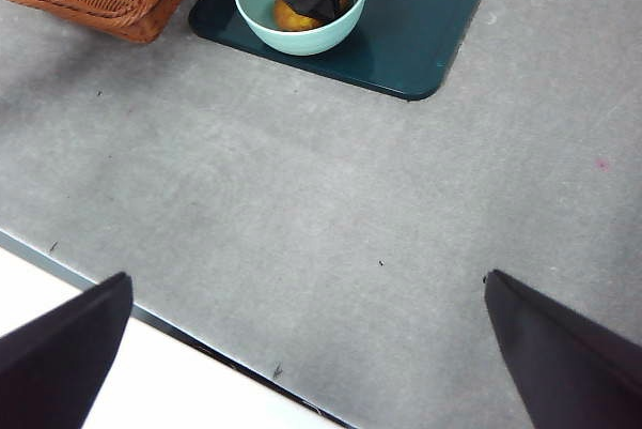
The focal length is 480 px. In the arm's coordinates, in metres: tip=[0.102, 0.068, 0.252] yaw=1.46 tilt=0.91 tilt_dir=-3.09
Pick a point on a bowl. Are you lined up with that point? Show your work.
Bowl: at (253, 17)
Where the gripper would land if it went straight down: (376, 388)
Gap right in the image: about -0.090 m
Gap up in the image: about 0.302 m
Image right, in the arm's axes = (cos(yaw), sin(yaw)) = (cos(1.46), sin(1.46)) = (0.111, 0.994)
Image up, in the arm's axes = (-sin(yaw), cos(yaw)) = (-0.994, 0.111)
Move = gap right * image right + gap up * image up = -0.090 * (0.111, 0.994) + 0.302 * (-0.994, 0.111) = (-0.310, -0.056) m
Target = tip + move = (0.102, 0.068) + (-0.310, -0.056) = (-0.208, 0.012) m
Length of the move = sqrt((-0.310)^2 + (-0.056)^2) = 0.315 m
Lined up (within 0.02 m)? 0.315 >= 0.02, so no
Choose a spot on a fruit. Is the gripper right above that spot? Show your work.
Fruit: at (292, 17)
Where the gripper would land if it went straight down: (376, 388)
Gap right in the image: about -0.056 m
Gap up in the image: about 0.301 m
Image right, in the arm's axes = (cos(yaw), sin(yaw)) = (cos(1.46), sin(1.46)) = (0.111, 0.994)
Image up, in the arm's axes = (-sin(yaw), cos(yaw)) = (-0.994, 0.111)
Move = gap right * image right + gap up * image up = -0.056 * (0.111, 0.994) + 0.301 * (-0.994, 0.111) = (-0.305, -0.022) m
Target = tip + move = (0.102, 0.068) + (-0.305, -0.022) = (-0.203, 0.046) m
Length of the move = sqrt((-0.305)^2 + (-0.022)^2) = 0.306 m
Lined up (within 0.02 m)? 0.306 >= 0.02, so no
